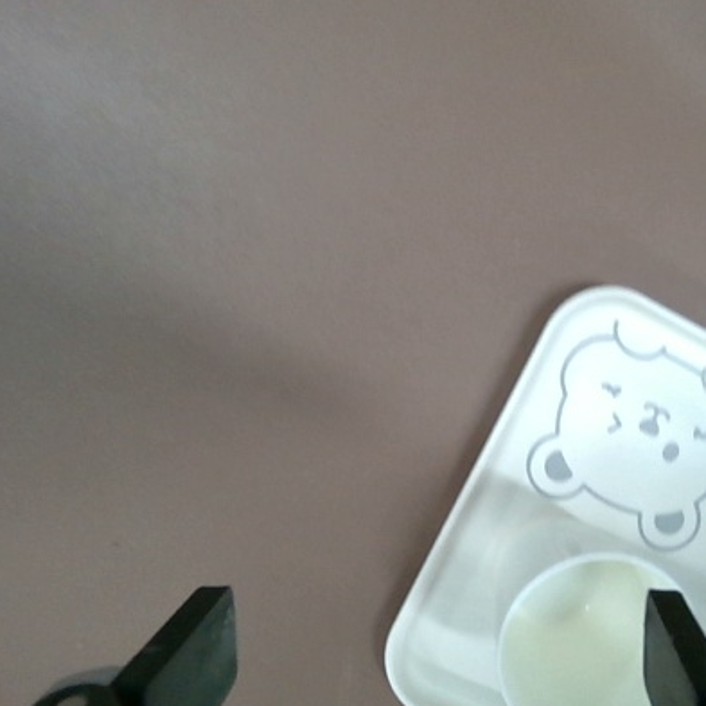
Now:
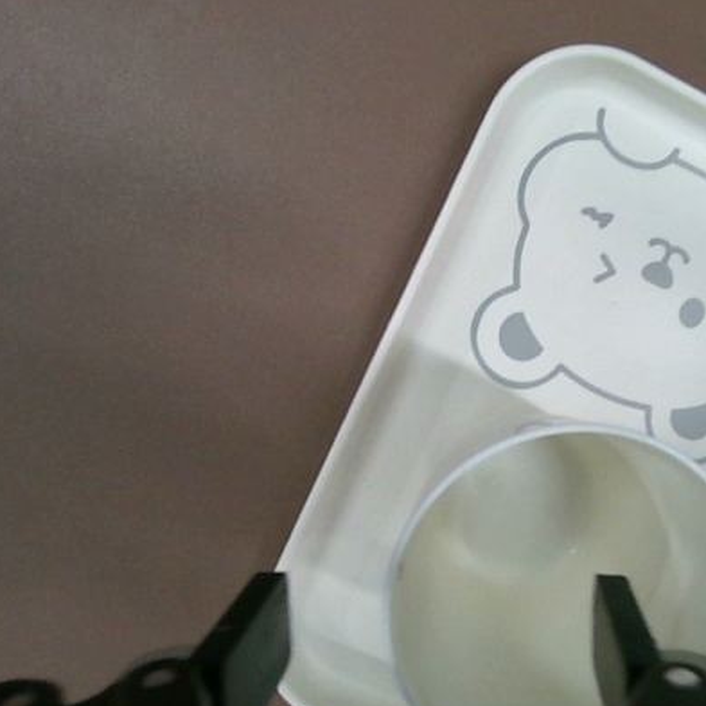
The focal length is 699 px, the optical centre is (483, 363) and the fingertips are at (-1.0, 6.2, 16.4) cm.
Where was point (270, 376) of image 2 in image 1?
[396, 487]
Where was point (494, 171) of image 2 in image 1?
[547, 361]
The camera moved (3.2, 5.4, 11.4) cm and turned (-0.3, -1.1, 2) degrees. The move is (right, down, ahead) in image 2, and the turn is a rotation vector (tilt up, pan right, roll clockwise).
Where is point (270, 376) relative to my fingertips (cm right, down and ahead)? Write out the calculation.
In image 1: (396, 487)
Lens distortion: small
With the camera's turn undone = (396, 487) rotated by (0.3, 1.1, -2) degrees = (414, 486)
Shift in x = 414 - 270 = 144 px
Pixels from centre = 414 - 483 = -69 px
Depth = (focal length · move right - pixels from centre · move ahead) / shift = (699 · 3.2 - (-69) · 11.4) / 144 = (2236.8 - (-786.6)) / 144 = 3023.4 / 144 = 21.0 cm
Right of the camera = (x - centre x) · depth / focal length = (270 - 483) · 21.0 / 699 = -6.4 cm
Down from the camera = (y - centre y) · depth / focal length = (376 - 363) · 21.0 / 699 = 0.4 cm
Offset = (right, down, depth) - fingertips = (-6.4, 0.4, 21.0) - (-1.0, 6.2, 16.4) = (-5.4, -5.8, 4.6) cm
Between the fingers? no
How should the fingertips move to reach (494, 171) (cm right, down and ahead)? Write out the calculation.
In image 1: (547, 361)
Lens distortion: small
With the camera's turn undone = (547, 361) rotated by (0.3, 1.1, -2) degrees = (560, 355)
Shift in y = 355 - 171 = 184 px
Pixels from centre = 355 - 363 = -8 px
Depth = (focal length · move down - pixels from centre · move ahead) / shift = (699 · 5.4 - (-8) · 11.4) / 184 = (3774.6 - (-91.2)) / 184 = 3865.8 / 184 = 21.0 cm
Right of the camera = (x - centre x) · depth / focal length = (494 - 483) · 21.0 / 699 = 0.3 cm
Down from the camera = (y - centre y) · depth / focal length = (171 - 363) · 21.0 / 699 = -5.8 cm
Offset = (right, down, depth) - fingertips = (0.3, -5.8, 21.0) - (-1.0, 6.2, 16.4) = (1.3, -12.0, 4.6) cm
Between the fingers? no
